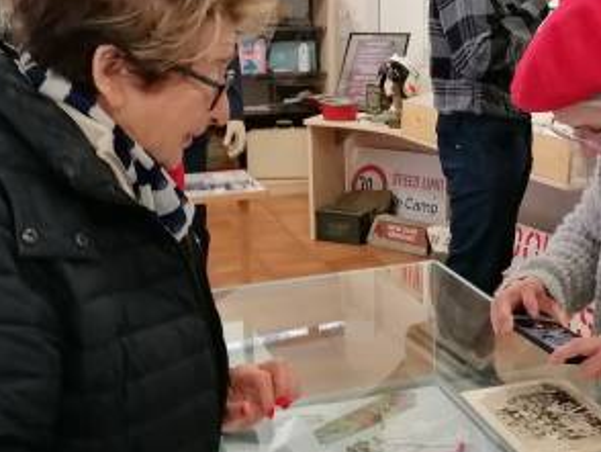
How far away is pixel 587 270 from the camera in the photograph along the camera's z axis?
1.68 metres

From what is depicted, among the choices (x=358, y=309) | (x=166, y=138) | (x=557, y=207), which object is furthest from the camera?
(x=557, y=207)

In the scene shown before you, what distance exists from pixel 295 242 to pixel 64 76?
451 centimetres

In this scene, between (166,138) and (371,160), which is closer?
(166,138)

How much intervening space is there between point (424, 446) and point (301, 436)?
230 mm

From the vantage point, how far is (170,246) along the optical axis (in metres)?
0.92

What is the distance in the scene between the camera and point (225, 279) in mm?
4688

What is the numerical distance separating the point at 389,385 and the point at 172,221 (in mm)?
941

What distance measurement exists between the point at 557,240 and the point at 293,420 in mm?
643

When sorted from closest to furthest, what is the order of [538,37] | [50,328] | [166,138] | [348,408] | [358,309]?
[50,328]
[166,138]
[538,37]
[348,408]
[358,309]

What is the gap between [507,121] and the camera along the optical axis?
2.98m

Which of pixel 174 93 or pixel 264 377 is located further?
pixel 264 377

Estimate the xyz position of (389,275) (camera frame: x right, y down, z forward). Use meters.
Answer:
(0.24, 0.13, 2.26)

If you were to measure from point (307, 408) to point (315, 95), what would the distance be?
509cm

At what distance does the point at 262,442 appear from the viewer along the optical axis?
5.17ft

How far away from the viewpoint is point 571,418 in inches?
58.7

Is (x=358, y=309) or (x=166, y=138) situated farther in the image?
(x=358, y=309)

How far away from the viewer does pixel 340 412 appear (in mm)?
1696

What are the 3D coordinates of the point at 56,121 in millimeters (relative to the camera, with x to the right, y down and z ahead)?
(-225, -98, 829)

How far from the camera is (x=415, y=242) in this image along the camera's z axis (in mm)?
5114

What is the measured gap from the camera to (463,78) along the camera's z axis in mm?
2963

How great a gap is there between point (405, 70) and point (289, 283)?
319cm

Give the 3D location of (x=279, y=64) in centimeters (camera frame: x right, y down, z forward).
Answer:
(-16, -122, 652)
